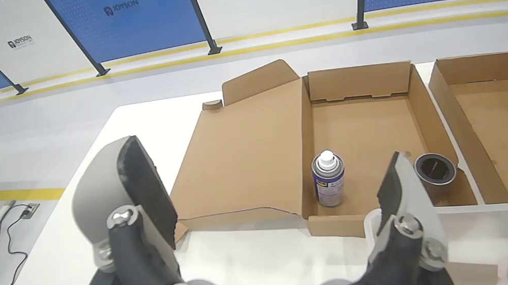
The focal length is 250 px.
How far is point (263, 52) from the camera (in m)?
2.28
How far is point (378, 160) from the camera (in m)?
0.42
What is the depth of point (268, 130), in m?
0.47
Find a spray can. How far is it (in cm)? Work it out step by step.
Position in the image: (327, 167)
Endpoints: (313, 178), (343, 178)
Apparent size = 343 - 313 = 30 px
Physical size ≈ 3.9 cm
Depth = focal length * physical size / apparent size = 250 * 3.9 / 30 = 32.5 cm
